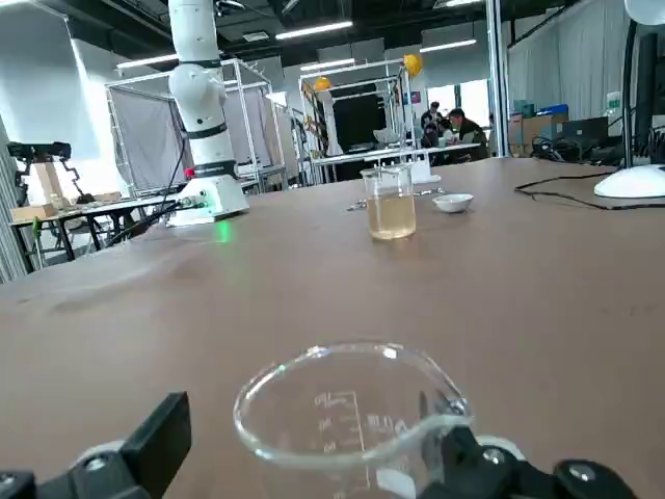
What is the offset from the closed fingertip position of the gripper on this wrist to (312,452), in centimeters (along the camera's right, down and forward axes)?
(-0.1, 3.4, 2.0)

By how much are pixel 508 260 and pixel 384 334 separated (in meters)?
0.196

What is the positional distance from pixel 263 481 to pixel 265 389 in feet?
0.196

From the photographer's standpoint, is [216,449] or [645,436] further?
[216,449]

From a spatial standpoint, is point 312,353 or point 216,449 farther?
point 312,353

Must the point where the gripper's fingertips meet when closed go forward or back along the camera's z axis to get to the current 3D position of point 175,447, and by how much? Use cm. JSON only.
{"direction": "back", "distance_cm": 3.0}

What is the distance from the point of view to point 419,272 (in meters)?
0.425

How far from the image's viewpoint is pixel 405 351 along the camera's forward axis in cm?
26.2

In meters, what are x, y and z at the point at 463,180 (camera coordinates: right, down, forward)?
(0.365, -0.199, 1.128)

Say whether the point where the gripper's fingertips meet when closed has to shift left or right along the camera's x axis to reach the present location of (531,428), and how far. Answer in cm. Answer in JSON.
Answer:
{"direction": "right", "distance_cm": 9.9}

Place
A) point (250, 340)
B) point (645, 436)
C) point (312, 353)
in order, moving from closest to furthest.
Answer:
point (645, 436)
point (312, 353)
point (250, 340)

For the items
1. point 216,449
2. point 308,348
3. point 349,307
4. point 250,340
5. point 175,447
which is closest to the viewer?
point 175,447

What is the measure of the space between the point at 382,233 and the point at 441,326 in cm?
30.3

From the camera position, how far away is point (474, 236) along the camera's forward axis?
533 mm

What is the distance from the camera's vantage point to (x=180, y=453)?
13.0 cm

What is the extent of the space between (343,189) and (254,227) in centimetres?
58.2

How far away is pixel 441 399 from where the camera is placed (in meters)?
0.128

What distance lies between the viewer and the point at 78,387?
0.938 ft

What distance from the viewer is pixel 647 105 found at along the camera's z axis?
1.169m

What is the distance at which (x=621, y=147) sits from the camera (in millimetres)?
1139

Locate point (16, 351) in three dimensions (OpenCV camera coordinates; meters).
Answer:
(-0.295, 0.094, 0.371)

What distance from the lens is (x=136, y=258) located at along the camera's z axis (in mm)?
744

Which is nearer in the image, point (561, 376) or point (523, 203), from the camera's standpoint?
point (561, 376)

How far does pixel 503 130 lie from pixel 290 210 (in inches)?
41.63

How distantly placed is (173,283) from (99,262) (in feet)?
1.046

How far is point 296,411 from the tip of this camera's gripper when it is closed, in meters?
0.062

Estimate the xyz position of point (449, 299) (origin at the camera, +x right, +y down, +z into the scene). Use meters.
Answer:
(0.098, 0.041, 0.342)
